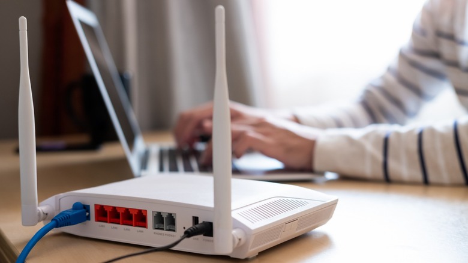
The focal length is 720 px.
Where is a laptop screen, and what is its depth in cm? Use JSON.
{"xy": [112, 84], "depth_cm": 109.6}
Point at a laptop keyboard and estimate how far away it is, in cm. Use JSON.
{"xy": [182, 160], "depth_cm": 98.4}
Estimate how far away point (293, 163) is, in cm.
85.8
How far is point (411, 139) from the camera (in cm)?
82.5
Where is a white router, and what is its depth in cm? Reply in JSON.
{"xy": [177, 196], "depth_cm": 58.7}
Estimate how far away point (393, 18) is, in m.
1.295
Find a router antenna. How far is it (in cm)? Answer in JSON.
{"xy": [221, 144], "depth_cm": 51.8}
